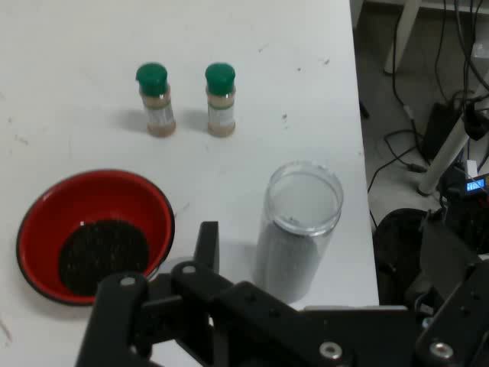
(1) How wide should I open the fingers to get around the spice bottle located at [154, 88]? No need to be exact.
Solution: 3 cm.
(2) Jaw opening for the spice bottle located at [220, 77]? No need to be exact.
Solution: 3 cm.
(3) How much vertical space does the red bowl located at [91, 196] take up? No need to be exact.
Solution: 6 cm.
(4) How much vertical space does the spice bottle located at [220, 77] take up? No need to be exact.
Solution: 10 cm.
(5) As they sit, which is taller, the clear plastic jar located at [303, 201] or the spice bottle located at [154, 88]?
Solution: The clear plastic jar.
